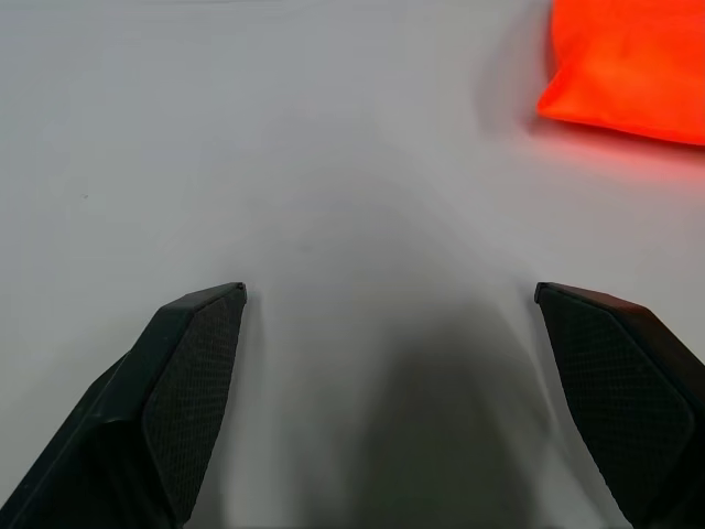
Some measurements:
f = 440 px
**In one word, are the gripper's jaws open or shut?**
Open

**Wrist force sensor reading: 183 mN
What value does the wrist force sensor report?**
The wrist force sensor reports 183 mN.

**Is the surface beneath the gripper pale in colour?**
Yes, it is.

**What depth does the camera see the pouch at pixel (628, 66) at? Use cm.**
13.1 cm

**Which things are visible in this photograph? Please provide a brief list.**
Two gripper fingers, an orange fabric object, a white surface

